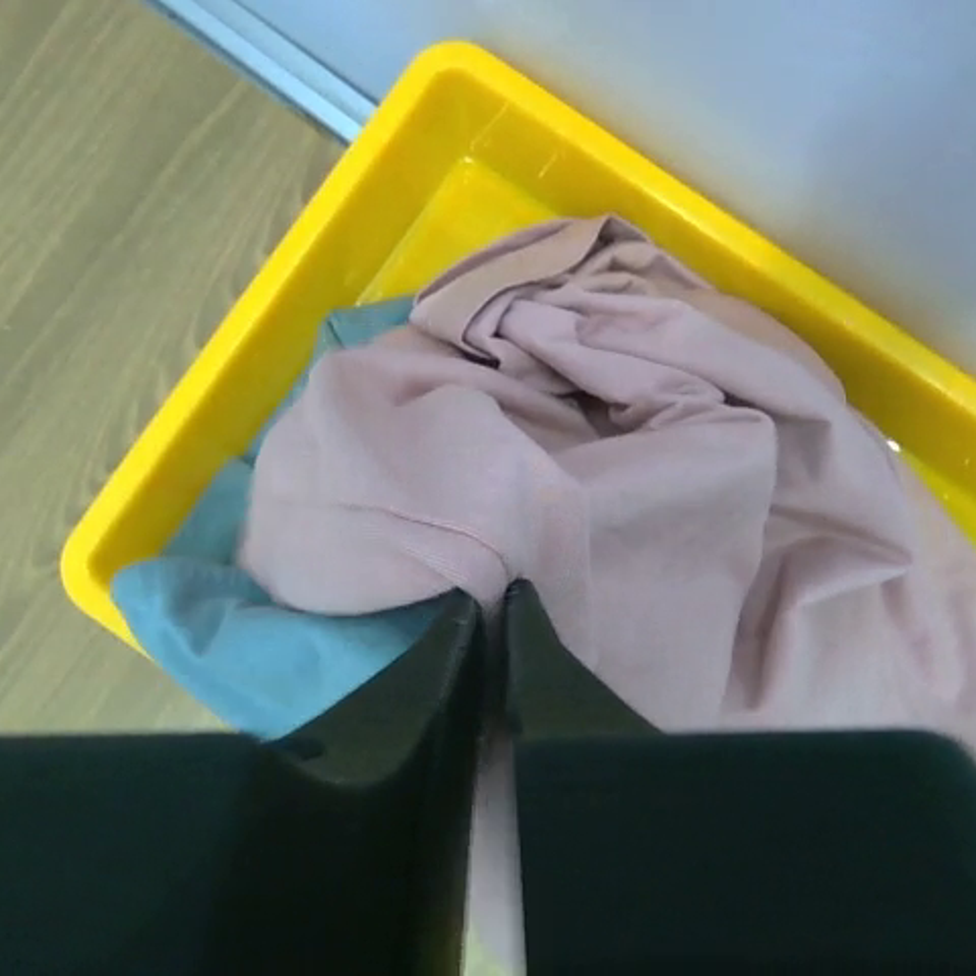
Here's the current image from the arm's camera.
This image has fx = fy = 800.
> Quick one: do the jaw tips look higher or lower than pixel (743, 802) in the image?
higher
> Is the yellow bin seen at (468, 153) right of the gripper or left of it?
left
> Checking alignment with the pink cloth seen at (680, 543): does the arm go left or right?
right
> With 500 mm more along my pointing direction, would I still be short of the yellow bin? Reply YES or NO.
NO
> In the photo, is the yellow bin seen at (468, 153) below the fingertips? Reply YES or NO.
NO
